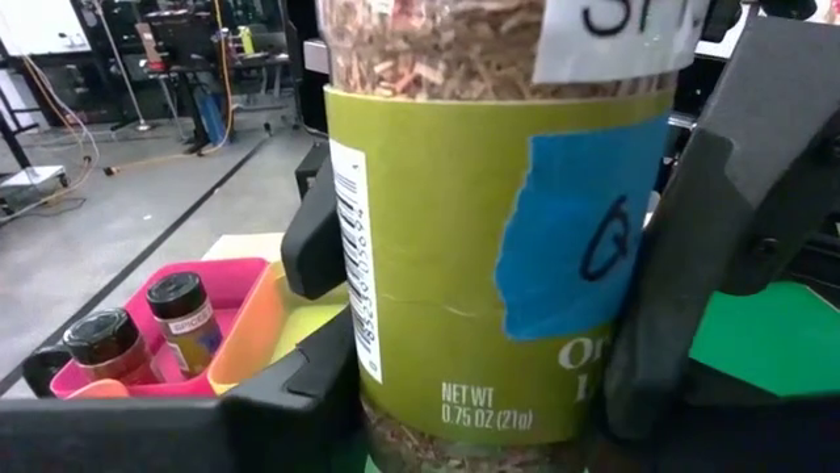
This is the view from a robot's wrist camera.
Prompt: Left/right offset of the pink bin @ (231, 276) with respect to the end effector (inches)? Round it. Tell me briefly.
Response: About 9in to the left.

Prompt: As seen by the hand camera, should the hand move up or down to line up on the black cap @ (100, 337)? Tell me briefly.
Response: Looks like down.

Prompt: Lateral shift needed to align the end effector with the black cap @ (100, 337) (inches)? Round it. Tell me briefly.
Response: Probably 10in to the left.

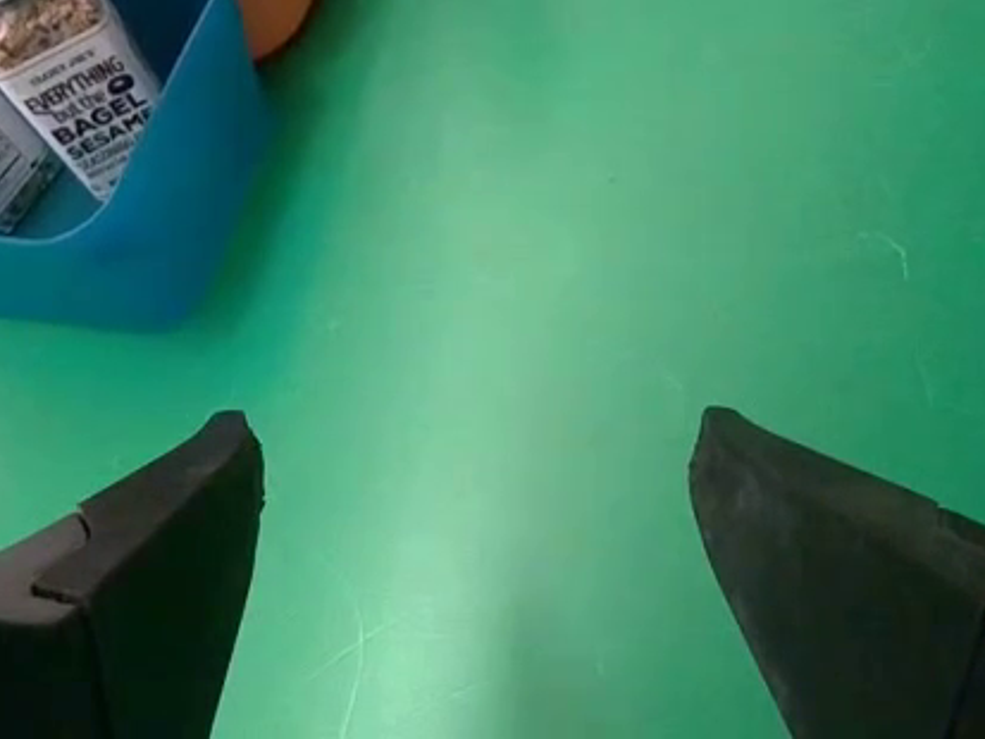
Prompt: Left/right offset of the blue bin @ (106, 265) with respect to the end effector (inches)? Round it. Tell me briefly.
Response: About 4in to the left.

